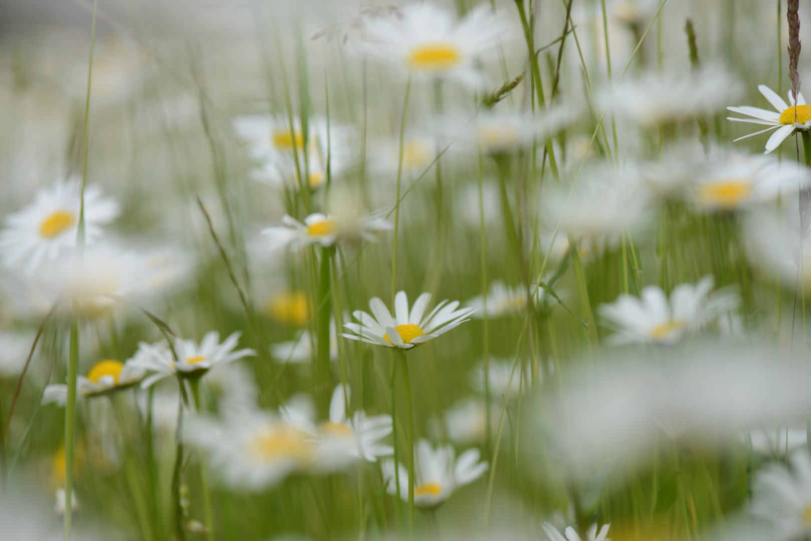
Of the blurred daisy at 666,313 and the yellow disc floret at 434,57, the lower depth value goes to the blurred daisy.
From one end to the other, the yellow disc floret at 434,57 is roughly 0.019 meters.
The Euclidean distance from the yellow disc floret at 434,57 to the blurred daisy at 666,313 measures 0.113 meters.
